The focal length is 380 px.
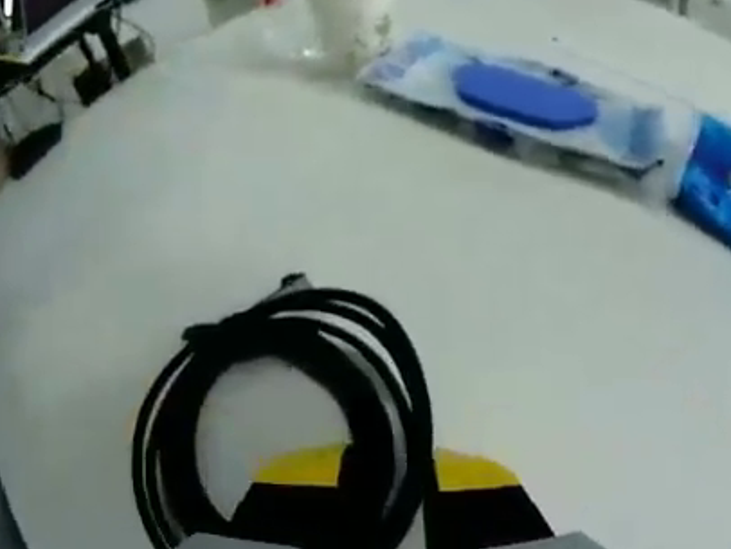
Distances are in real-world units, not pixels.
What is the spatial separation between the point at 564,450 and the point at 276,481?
0.097 m

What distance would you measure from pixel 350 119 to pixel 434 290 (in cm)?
14.8

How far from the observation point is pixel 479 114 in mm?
213

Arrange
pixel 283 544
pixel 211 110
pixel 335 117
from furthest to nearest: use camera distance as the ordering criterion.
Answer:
pixel 211 110 > pixel 335 117 > pixel 283 544

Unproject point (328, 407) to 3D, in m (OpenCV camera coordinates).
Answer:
(-0.014, 0.049, 0.134)

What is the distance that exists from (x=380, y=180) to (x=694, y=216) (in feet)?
0.611

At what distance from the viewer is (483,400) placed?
127 millimetres

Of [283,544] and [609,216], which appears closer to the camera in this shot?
[283,544]

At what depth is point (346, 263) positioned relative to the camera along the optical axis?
0.172 meters

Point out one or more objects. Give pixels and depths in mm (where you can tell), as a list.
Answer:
- coiled black cable (285, 391)
- white table (162, 200): 226 mm

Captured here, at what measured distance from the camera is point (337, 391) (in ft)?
0.450

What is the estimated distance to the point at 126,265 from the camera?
0.643ft

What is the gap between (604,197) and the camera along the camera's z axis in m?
0.176

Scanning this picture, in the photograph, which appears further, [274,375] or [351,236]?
[351,236]

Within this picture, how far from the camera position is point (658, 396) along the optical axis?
0.113m

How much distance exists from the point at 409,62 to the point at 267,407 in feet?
0.845

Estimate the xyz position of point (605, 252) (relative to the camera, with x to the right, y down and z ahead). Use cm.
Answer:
(11.3, -1.1, 15.5)

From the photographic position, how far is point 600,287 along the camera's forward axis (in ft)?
0.478
